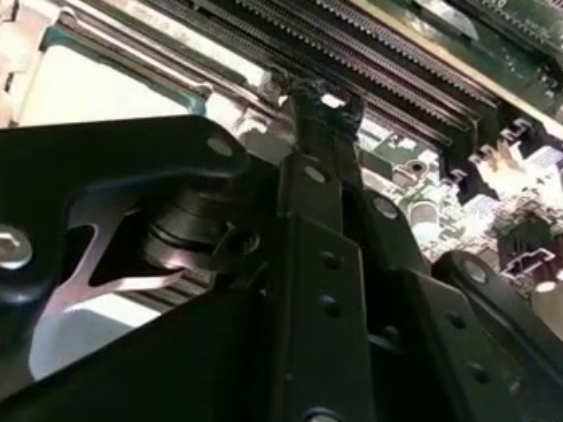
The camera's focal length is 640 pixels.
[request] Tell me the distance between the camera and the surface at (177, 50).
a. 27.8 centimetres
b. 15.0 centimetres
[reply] b.
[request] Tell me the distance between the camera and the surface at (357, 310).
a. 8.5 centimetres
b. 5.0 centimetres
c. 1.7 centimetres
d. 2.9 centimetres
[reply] a.
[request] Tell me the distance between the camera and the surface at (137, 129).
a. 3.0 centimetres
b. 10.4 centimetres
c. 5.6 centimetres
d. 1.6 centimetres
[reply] b.
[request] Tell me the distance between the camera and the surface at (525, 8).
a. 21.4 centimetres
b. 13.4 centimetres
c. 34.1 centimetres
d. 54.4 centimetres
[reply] b.
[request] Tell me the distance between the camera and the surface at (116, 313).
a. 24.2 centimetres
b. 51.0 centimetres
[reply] a.
